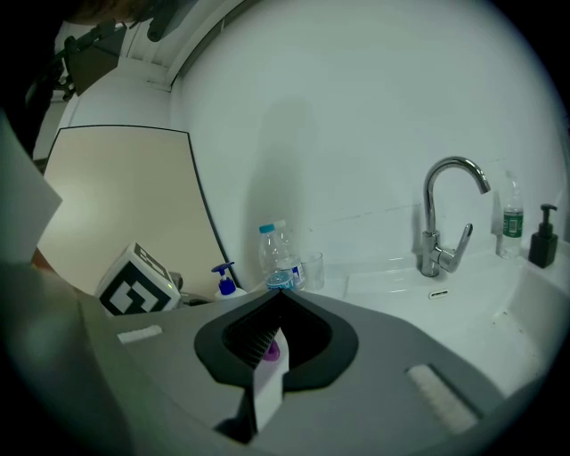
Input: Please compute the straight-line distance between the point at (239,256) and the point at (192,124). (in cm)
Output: 97.5 cm
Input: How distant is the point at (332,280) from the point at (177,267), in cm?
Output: 68.1 cm
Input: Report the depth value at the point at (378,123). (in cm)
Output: 27.2 cm
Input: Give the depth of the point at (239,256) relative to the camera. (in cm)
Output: 65.9 cm
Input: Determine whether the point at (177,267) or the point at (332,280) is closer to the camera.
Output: The point at (332,280)
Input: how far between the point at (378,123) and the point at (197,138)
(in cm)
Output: 97.6 cm
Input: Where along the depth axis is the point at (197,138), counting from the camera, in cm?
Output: 69.6 cm
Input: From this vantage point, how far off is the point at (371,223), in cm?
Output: 34.3 cm
